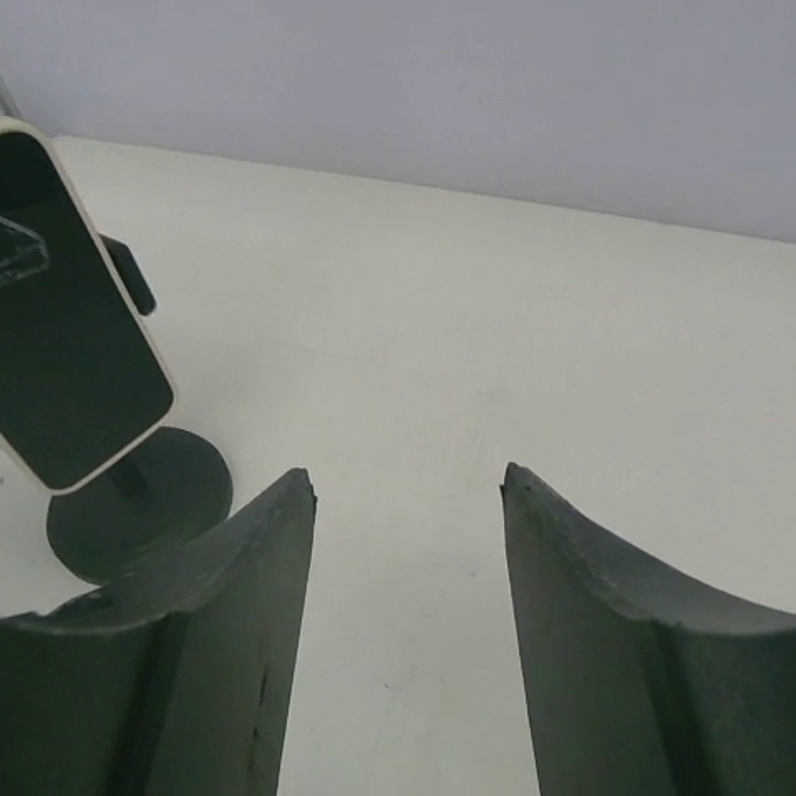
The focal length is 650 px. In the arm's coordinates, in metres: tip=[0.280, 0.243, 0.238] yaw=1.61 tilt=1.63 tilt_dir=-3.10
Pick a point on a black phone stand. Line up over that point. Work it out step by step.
Black phone stand: at (138, 498)
Where the gripper would land: (433, 755)
Error right in the image ≈ -0.175 m
Error up in the image ≈ 0.133 m
Image right, in the arm's axes = (cos(yaw), sin(yaw)) = (cos(1.61), sin(1.61)) = (-0.039, 0.999)
Image up, in the arm's axes = (-sin(yaw), cos(yaw)) = (-0.999, -0.039)
Move = error right * image right + error up * image up = -0.175 * (-0.039, 0.999) + 0.133 * (-0.999, -0.039) = (-0.126, -0.180) m
New position = tip + move = (0.280, 0.243) + (-0.126, -0.180) = (0.154, 0.063) m
Distance to move = sqrt((-0.126)^2 + (-0.180)^2) = 0.220 m
Already lined up (within 0.02 m)? 0.220 >= 0.02, so no
